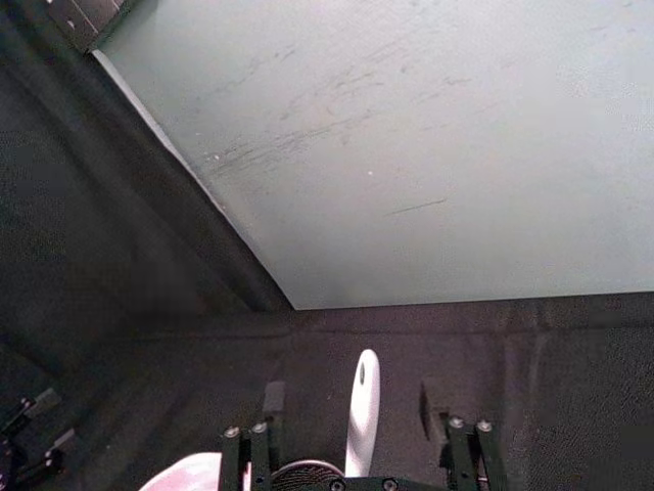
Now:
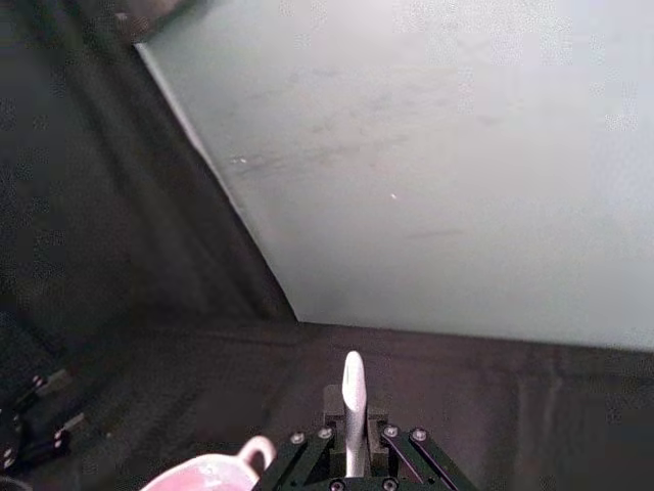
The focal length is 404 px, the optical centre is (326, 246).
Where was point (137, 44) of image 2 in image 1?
[94, 51]
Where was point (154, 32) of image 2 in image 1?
[107, 36]
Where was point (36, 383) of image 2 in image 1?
[24, 405]
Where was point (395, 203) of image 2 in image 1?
[374, 179]
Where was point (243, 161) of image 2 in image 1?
[217, 157]
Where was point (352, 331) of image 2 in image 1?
[341, 313]
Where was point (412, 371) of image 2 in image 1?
[398, 345]
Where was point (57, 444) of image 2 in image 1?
[48, 463]
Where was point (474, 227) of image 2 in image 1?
[456, 194]
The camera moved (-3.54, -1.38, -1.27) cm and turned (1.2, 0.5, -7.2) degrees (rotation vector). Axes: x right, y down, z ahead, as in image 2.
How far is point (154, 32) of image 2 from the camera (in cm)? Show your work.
Match in image 1: (107, 36)
Lens distortion: small
Without the rotation = (107, 36) rotated by (-1.2, -0.5, 7.2) degrees = (132, 20)
Disparity in x = 132 - 154 = -22 px
Pixels from centre = 132 - 326 = -194 px
Depth = (focal length · move right - pixels from centre · move ahead) / disparity = (404 · (-3.54) - (-194) · (-1.27)) / (-22) = (-1430.16 - 246.38) / (-22) = -1676.54 / (-22) = 76.2 cm
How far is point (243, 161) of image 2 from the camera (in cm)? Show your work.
Match in image 1: (217, 157)
Lens distortion: small
Without the rotation = (217, 157) rotated by (-1.2, -0.5, 7.2) degrees = (225, 152)
Disparity in x = 225 - 243 = -18 px
Pixels from centre = 225 - 326 = -101 px
Depth = (focal length · move right - pixels from centre · move ahead) / disparity = (404 · (-3.54) - (-101) · (-1.27)) / (-18) = (-1430.16 - 128.27) / (-18) = -1558.43 / (-18) = 86.6 cm
